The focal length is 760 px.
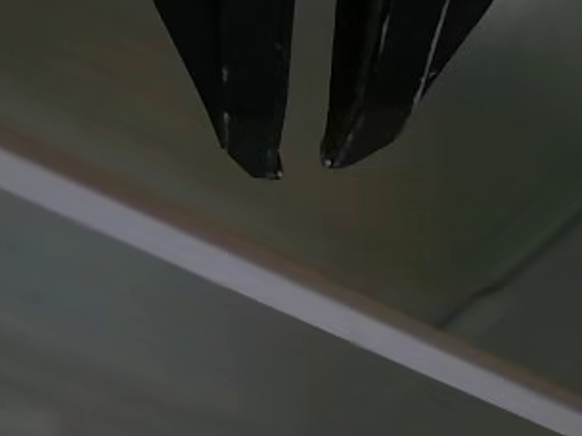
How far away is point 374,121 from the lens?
92 millimetres

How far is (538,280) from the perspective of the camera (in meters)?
0.439

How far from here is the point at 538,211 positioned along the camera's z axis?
0.450m

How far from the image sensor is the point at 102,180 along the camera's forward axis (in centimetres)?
13.6

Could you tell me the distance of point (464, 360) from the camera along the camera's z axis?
164 mm

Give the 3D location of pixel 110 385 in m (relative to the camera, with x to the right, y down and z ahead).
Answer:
(-0.105, 0.097, 0.428)

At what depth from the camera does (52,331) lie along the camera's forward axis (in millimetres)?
418

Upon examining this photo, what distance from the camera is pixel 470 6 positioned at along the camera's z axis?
0.078 metres

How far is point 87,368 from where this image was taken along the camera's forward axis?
0.425m

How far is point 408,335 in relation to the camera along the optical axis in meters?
0.159

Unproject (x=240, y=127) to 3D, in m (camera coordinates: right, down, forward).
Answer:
(-0.006, -0.010, 0.089)
